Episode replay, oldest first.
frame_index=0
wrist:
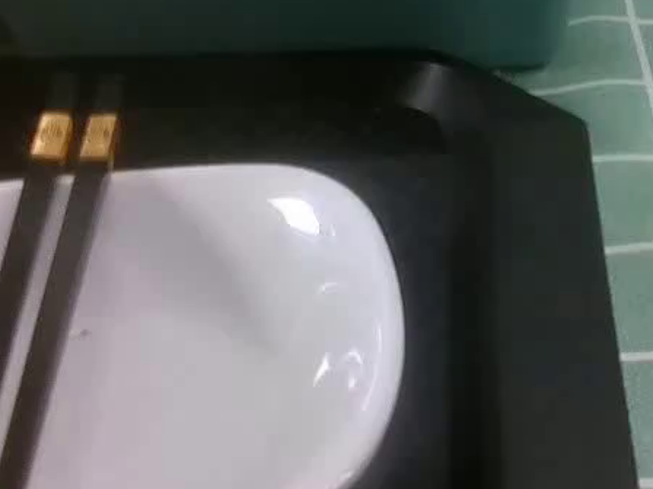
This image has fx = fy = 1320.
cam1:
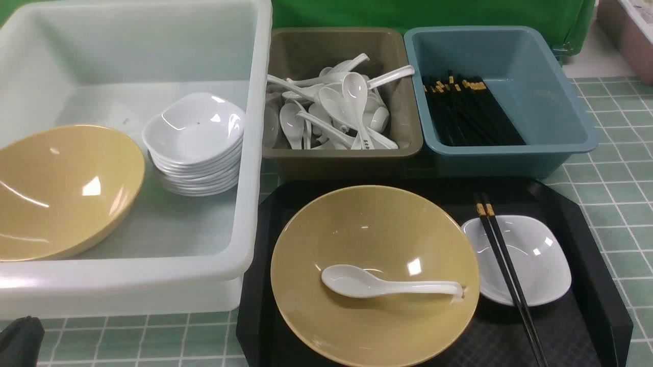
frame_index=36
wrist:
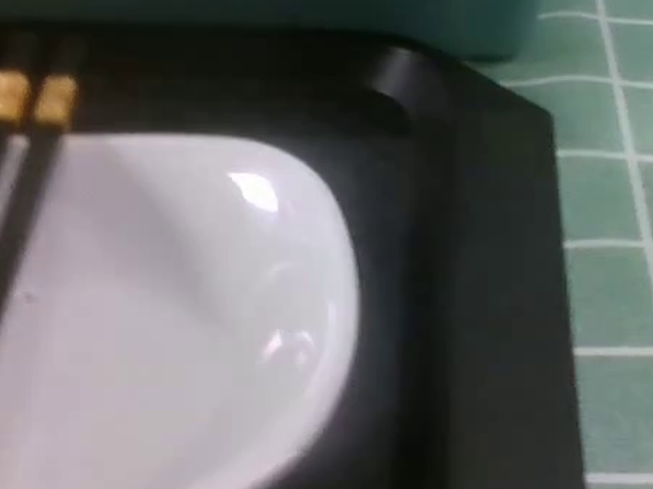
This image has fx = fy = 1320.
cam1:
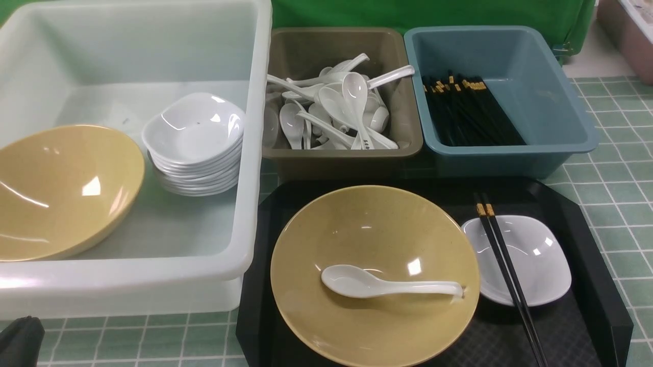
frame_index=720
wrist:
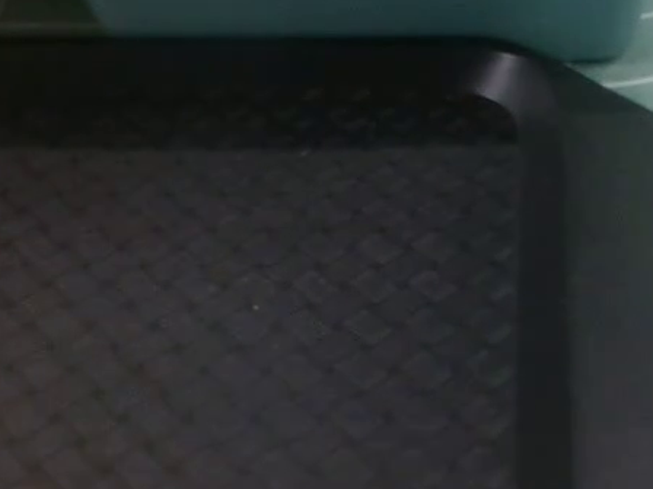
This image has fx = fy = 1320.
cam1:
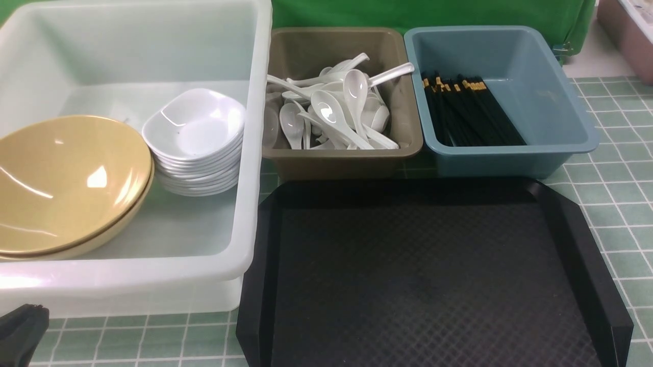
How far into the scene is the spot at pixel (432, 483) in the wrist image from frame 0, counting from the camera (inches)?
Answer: 11.5 inches.
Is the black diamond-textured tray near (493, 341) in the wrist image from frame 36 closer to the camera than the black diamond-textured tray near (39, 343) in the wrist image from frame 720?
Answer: Yep.
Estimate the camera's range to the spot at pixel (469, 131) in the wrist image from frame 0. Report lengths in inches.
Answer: 14.3 inches.
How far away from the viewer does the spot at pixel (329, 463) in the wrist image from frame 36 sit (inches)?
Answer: 11.5 inches.
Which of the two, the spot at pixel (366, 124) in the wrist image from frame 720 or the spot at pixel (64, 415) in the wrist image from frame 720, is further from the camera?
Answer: The spot at pixel (366, 124) in the wrist image from frame 720.
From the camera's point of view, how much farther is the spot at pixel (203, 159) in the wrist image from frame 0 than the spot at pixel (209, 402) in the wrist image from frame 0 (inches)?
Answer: 2.9 inches.
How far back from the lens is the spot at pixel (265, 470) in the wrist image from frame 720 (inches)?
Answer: 11.6 inches.
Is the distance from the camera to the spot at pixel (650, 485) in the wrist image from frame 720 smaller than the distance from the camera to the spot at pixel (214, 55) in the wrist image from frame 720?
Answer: Yep.
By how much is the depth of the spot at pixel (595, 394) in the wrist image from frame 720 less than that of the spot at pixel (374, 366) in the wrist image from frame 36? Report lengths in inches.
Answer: 1.6 inches.
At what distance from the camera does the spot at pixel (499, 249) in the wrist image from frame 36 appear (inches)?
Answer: 12.1 inches.
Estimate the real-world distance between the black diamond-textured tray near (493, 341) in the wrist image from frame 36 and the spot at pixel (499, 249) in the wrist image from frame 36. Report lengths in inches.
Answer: 1.2 inches.
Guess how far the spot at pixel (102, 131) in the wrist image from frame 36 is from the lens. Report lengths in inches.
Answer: 15.2 inches.
